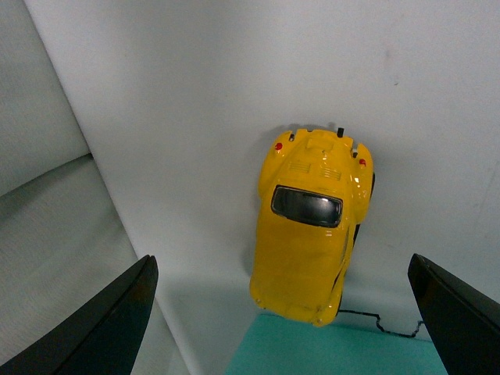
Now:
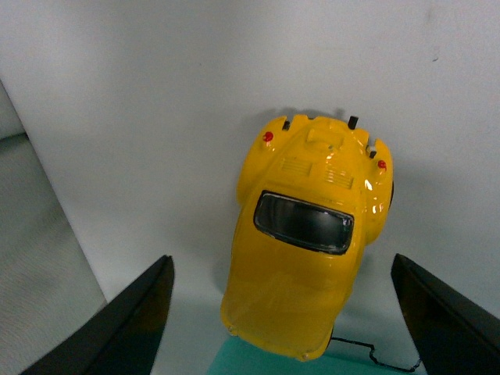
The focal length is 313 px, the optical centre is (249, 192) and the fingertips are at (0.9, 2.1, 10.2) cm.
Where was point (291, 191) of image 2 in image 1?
[296, 184]
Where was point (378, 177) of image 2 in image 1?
[360, 171]
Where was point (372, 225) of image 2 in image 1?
[358, 207]
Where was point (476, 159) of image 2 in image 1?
[437, 154]
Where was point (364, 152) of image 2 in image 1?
[349, 153]
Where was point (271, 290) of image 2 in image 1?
[286, 258]
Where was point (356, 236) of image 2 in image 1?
[345, 214]
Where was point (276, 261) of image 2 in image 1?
[289, 236]
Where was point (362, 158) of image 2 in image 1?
[347, 158]
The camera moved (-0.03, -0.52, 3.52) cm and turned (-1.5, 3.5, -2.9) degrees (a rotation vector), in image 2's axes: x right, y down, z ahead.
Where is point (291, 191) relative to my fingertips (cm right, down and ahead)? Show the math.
Same point in image 1: (296, 184)
Lens distortion: small, but the point shifts too little to triangulate reliably
Estimated depth ≈ 8.5 cm
Right of the camera = (x - centre x) * depth / focal length = (291 - 249) * 8.5 / 313 = 1.1 cm
Down from the camera = (y - centre y) * depth / focal length = (191 - 192) * 8.5 / 313 = 0.0 cm
From the fingertips = (right, down, depth) - fingertips = (1.1, 0.0, 8.5) - (0.9, 2.1, 10.2) = (0.2, -2.1, -1.7) cm
Between the fingers? no
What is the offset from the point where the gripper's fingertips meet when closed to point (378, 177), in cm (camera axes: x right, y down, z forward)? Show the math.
Same point in image 1: (360, 171)
Lens distortion: small
Corrected for the turn = (360, 171) rotated by (1.5, -3.5, 2.9) degrees = (340, 168)
Shift in x = 340 - 378 = -38 px
Pixels from centre = 340 - 249 = 91 px
Depth = (focal length * move right - pixels from centre * move ahead) / shift = (313 * (-0.03) - 91 * 3.52) / (-38) = (-9.39 - 320.32) / (-38) = -329.71 / (-38) = 8.7 cm
Right of the camera = (x - centre x) * depth / focal length = (378 - 249) * 8.7 / 313 = 3.6 cm
Down from the camera = (y - centre y) * depth / focal length = (177 - 192) * 8.7 / 313 = -0.4 cm
From the fingertips = (right, down, depth) - fingertips = (3.6, -0.4, 8.7) - (0.9, 2.1, 10.2) = (2.7, -2.5, -1.5) cm
Between the fingers? no
